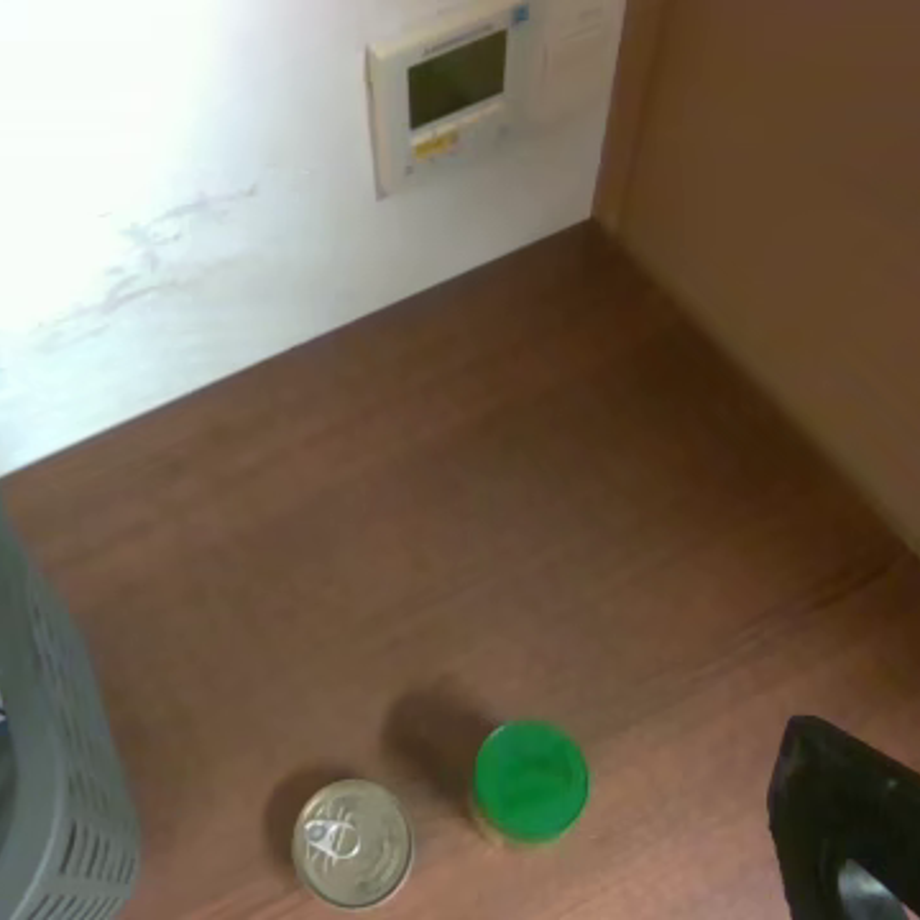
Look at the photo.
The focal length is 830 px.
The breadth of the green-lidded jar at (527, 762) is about 6.5 centimeters.
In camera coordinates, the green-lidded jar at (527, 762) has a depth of 48.2 centimeters.
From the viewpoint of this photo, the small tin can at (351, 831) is 51.9 centimeters away.
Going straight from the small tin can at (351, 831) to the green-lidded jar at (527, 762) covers 12.3 centimeters.
